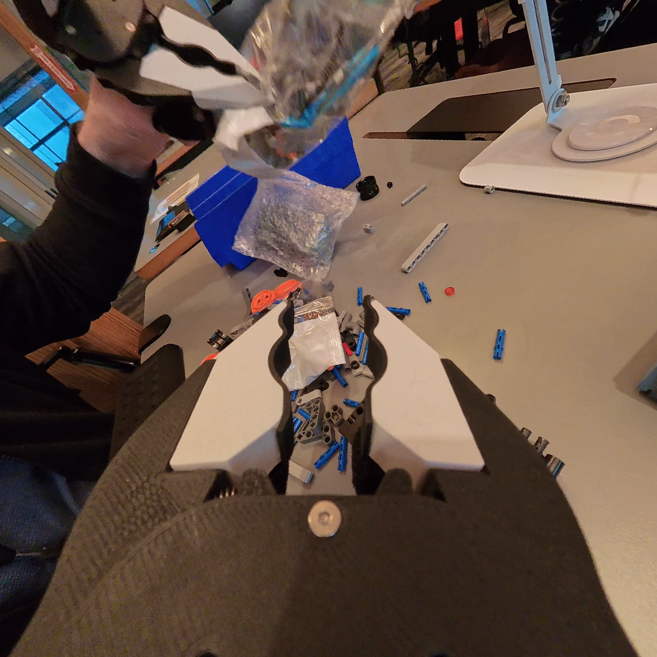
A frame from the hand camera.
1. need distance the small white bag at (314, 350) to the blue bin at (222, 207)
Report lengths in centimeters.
The distance separating the small white bag at (314, 350) and the blue bin at (222, 207) is roughly 28.3 centimeters.
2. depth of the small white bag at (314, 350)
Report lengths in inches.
The depth of the small white bag at (314, 350) is 9.4 inches.
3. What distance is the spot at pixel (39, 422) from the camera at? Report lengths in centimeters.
Seen from the camera, the spot at pixel (39, 422) lies at a depth of 28.5 centimeters.
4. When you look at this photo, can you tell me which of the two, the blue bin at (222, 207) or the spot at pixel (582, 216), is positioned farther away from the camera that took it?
Of the blue bin at (222, 207) and the spot at pixel (582, 216), the more distant from the viewpoint is the blue bin at (222, 207).
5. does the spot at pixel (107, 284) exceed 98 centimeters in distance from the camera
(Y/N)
N
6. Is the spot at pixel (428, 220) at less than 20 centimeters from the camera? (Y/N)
N
